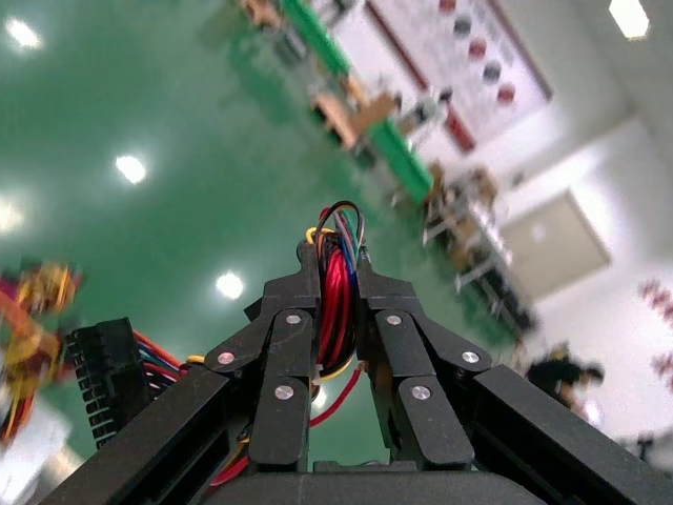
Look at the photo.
Q: Between the surface at 168,317 and the surface at 667,257, what's the distance? Measure in m. Return JSON.
A: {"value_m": 7.11}
Q: The surface at 620,180 — depth? Measure in m. Return JSON.
A: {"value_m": 6.48}
Q: Distance of the surface at 168,317 from the lens? Measure in m. Return JSON.
A: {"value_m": 1.93}
Q: Let me know whether the surface at 667,257 is farther from the camera than 5m. Return JSON.
A: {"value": true}
Q: The surface at 558,278: more than 3m from the lens or not? Return JSON.
A: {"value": true}
Q: Let me know how far beyond the surface at 273,260 the surface at 658,402 sits along the viewing direction. Measure in m. Return JSON.
A: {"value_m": 2.71}
Q: What's the depth to the surface at 14,79? Measure in m. Return JSON.
A: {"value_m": 1.84}
